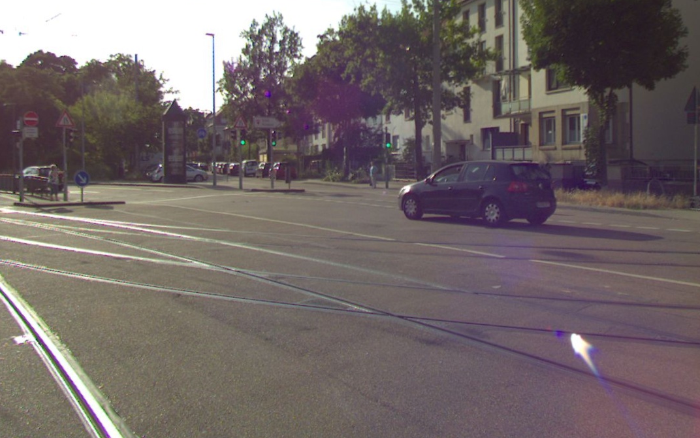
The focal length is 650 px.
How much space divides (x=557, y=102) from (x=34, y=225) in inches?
1073

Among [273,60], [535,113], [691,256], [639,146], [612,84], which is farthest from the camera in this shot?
[273,60]

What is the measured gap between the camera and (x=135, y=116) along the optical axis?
175 ft

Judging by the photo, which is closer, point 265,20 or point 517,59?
point 517,59

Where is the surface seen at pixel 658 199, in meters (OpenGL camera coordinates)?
(9.15, 0.59, -19.46)

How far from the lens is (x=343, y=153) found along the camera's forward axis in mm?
56884

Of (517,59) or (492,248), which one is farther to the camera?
(517,59)

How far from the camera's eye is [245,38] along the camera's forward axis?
220 feet

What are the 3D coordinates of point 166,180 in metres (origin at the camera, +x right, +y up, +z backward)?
(-11.80, 2.45, -41.81)

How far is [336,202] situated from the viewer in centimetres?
2109

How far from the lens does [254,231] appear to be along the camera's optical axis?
13.5 metres

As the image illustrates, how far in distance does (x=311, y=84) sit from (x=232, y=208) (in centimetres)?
2497

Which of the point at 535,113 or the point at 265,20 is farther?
the point at 265,20

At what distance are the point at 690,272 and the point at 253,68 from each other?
6117 centimetres

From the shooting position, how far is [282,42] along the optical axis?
66207mm

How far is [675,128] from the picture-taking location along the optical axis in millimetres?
33927

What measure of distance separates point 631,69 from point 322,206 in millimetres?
10341

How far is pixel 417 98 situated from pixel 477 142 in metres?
13.0

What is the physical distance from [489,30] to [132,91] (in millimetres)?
38548

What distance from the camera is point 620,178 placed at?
983 inches

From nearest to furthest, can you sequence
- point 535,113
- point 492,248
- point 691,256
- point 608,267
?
point 608,267, point 691,256, point 492,248, point 535,113

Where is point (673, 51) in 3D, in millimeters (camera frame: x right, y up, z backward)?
(10679, 5348, -21235)

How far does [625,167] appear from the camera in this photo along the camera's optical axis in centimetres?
2497
